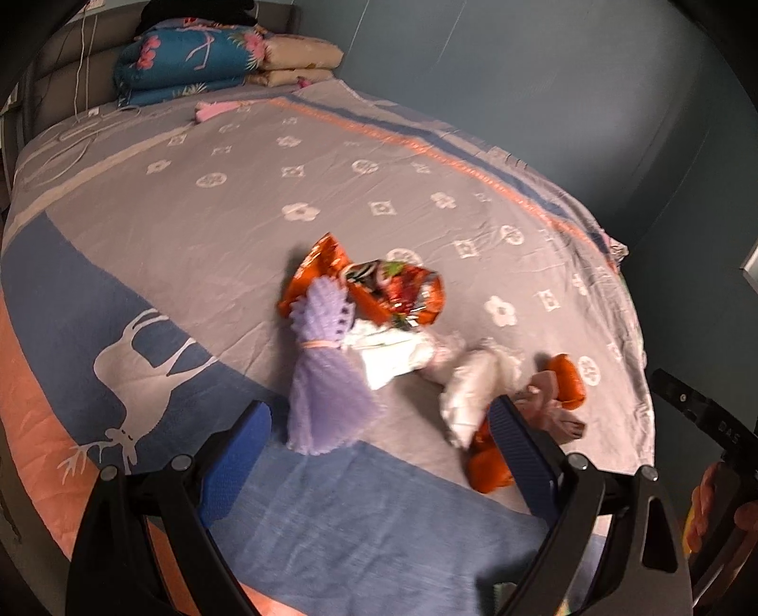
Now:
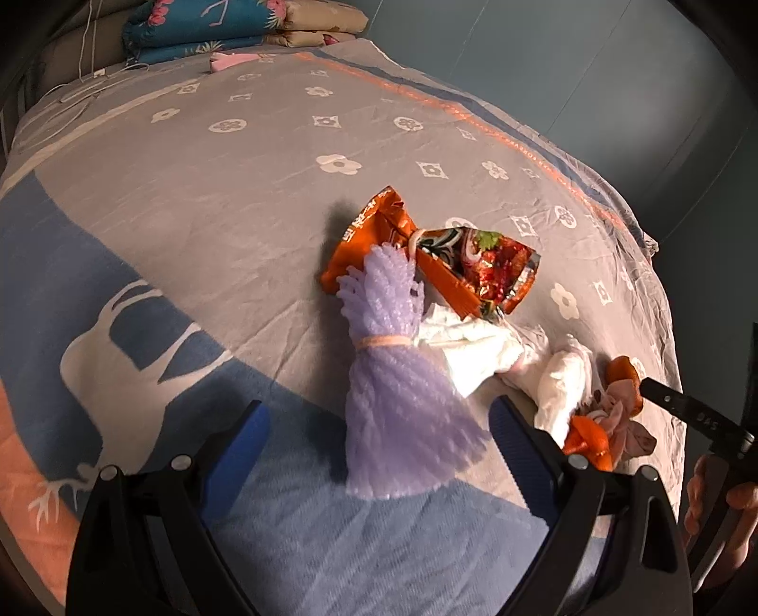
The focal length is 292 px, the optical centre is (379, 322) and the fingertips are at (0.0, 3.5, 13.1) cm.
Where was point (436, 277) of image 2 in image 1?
[361, 299]
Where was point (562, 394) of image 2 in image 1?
[459, 380]
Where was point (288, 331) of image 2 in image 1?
[255, 342]
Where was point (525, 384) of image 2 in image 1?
[442, 377]
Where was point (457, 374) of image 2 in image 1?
[373, 368]
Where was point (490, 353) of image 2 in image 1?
[403, 353]
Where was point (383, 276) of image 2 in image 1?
[318, 300]
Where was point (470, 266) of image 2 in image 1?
[382, 289]
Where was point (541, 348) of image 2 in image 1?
[457, 349]
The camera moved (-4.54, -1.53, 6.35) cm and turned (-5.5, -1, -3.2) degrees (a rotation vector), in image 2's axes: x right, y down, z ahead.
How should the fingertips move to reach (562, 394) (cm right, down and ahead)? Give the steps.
Match in image 1: (459, 380)
Lens distortion: too large to triangulate
Estimated depth ≈ 14.1 cm
Right of the camera ≈ 10.6 cm
Down from the camera ≈ 4.2 cm
From the fingertips = (right, down, depth) - fingertips = (10.6, 4.2, 14.1) - (0.0, 3.5, 13.1) = (10.6, 0.7, 1.0) cm
Would closing now pinch that exact spot? no
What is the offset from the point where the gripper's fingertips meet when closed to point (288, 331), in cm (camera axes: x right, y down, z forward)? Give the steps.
Match in image 1: (255, 342)
Lens distortion: too large to triangulate
Estimated depth ≈ 16.0 cm
Right of the camera = (x - centre x) · depth / focal length = (288 - 379) · 16.0 / 292 = -5.0 cm
Down from the camera = (y - centre y) · depth / focal length = (331 - 322) · 16.0 / 292 = 0.5 cm
From the fingertips = (right, down, depth) - fingertips = (-5.0, 0.5, 16.0) - (0.0, 3.5, 13.1) = (-5.0, -3.0, 2.9) cm
Would closing now pinch that exact spot? no
